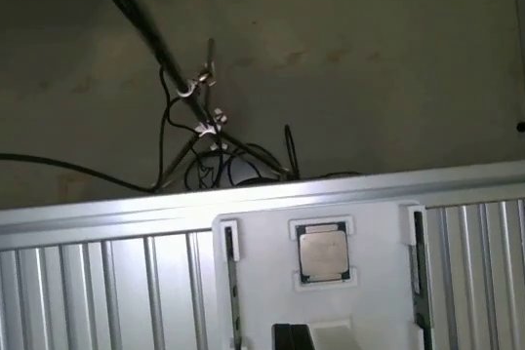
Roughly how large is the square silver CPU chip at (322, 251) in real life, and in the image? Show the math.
Actual size ≈ 5.1 cm
Edge pixels: (320, 224), (325, 281)
Size in the image = √((325 − 320)² + (281 − 224)²) = 57 px
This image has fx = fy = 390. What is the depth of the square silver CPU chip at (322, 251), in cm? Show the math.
Distance from the camera = focal length × actual size ÷ size in the image = 390 × 5.1 ÷ 57 = 34.9 cm
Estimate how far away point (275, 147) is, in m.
1.225
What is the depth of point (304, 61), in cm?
124.8
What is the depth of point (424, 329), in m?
0.340
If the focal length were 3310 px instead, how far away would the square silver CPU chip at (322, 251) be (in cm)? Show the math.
Distance from the camera = focal length × actual size ÷ size in the image = 3310 × 5.1 ÷ 57 = 296.2 cm
